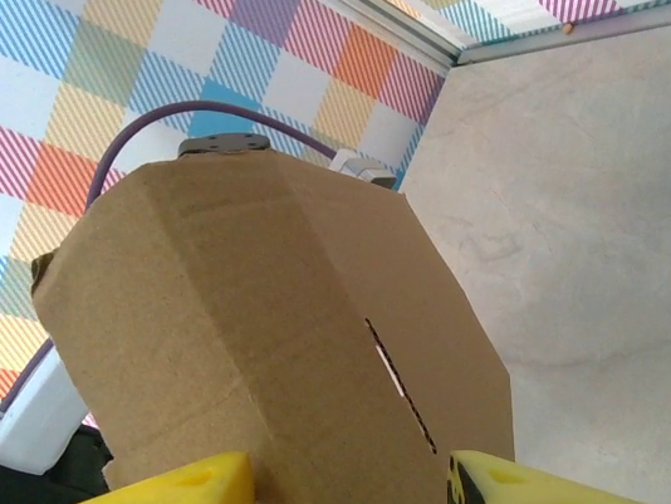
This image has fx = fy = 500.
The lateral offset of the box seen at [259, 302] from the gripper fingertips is 1.9 centimeters to the left.
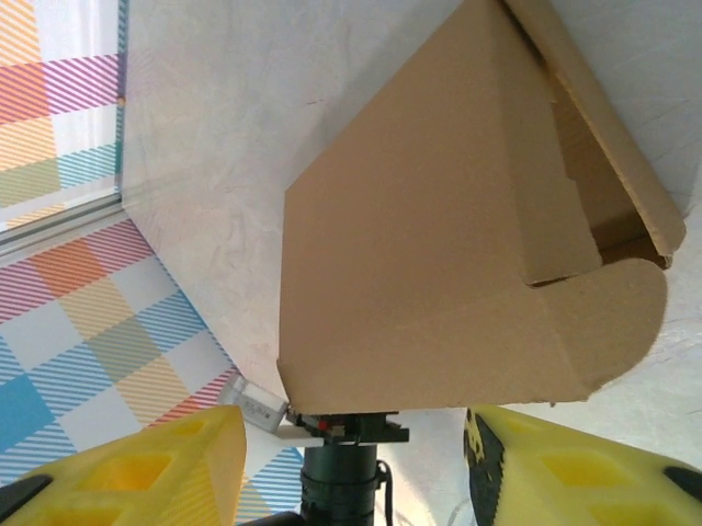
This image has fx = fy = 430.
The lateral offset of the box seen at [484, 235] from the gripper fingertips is 4.8 centimeters to the right.
